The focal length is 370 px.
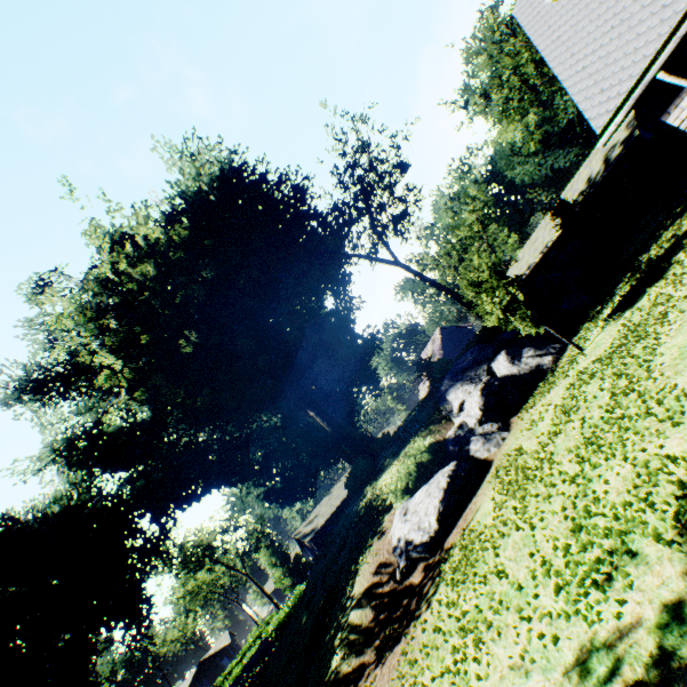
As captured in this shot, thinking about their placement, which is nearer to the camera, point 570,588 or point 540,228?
point 570,588

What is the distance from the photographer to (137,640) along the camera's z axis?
33231mm

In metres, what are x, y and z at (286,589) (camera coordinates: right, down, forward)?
(-10.11, 43.03, 64.64)

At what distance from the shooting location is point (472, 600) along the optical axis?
7.02 metres

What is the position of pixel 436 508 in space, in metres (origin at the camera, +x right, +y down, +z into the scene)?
(2.98, 5.30, 11.92)

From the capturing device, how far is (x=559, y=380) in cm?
1267

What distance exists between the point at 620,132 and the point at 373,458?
3518cm

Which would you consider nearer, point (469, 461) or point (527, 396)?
point (469, 461)

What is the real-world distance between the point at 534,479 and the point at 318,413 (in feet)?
63.3

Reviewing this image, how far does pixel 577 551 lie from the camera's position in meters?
5.26

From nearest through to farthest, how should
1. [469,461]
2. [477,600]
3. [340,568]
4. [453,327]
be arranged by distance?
1. [477,600]
2. [469,461]
3. [340,568]
4. [453,327]

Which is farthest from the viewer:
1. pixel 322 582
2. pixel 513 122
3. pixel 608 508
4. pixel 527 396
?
pixel 513 122

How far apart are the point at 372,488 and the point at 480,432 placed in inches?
283

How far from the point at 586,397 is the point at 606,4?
27.2 feet

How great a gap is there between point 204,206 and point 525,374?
2446 centimetres

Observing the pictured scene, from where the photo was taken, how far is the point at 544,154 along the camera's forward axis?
75.3 m

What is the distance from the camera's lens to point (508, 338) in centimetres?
1799

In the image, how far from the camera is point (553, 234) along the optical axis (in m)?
37.9

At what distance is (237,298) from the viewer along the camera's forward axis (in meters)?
26.8

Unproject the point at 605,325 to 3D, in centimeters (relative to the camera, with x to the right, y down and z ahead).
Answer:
(888, -64, 1250)

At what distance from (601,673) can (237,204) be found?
28699 mm

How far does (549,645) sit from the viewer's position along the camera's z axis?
454 centimetres

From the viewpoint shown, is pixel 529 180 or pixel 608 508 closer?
pixel 608 508
